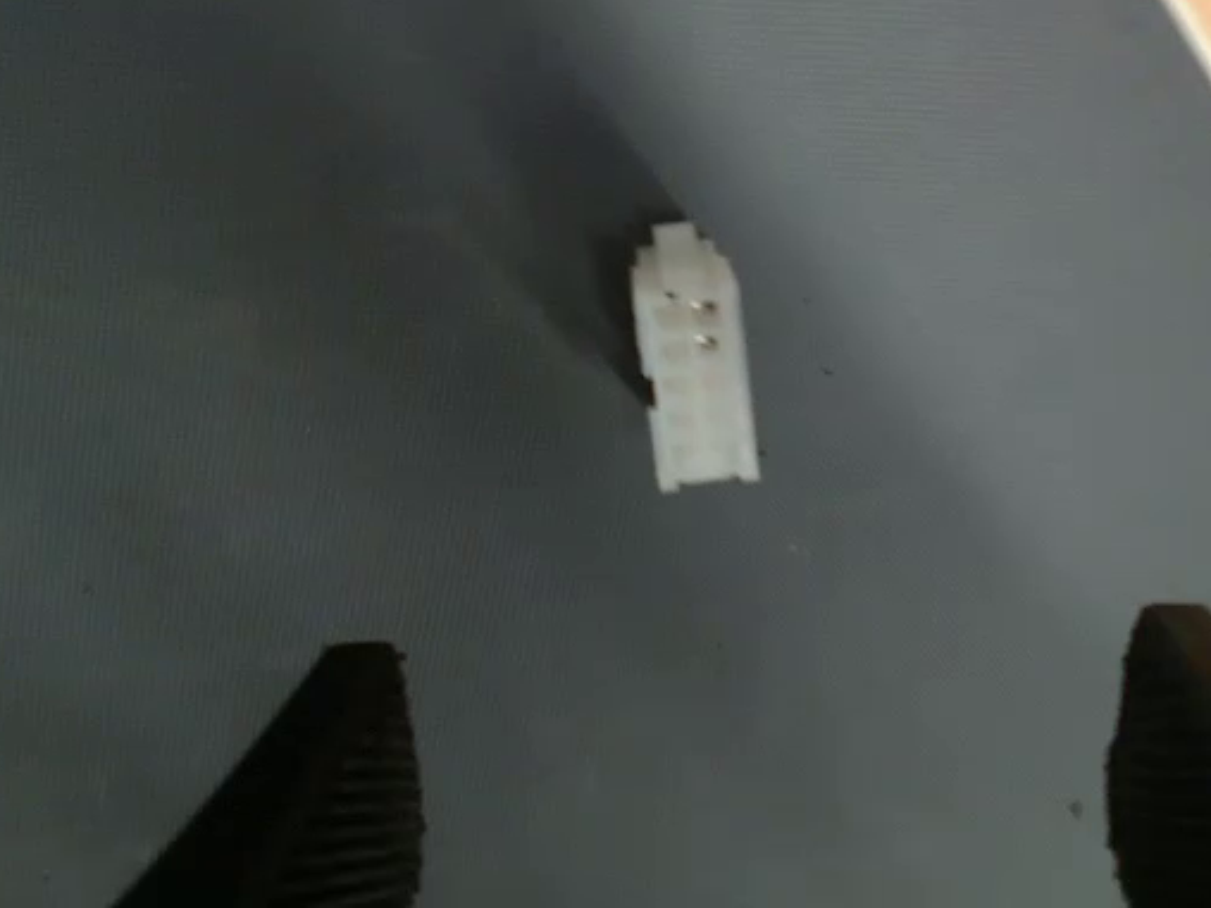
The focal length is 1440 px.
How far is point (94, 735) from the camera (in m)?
0.201
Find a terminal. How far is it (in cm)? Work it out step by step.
Position in the image: (694, 361)
Opposite edges: (677, 223), (707, 481)
Apparent size = √((707 - 677)² + (481 - 223)²) = 260 px
Real size ≈ 3.3 cm
Depth = focal length · real size / apparent size = 1440 · 3.3 / 260 = 18.3 cm
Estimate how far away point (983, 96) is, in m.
0.186
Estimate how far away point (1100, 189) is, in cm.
19.1
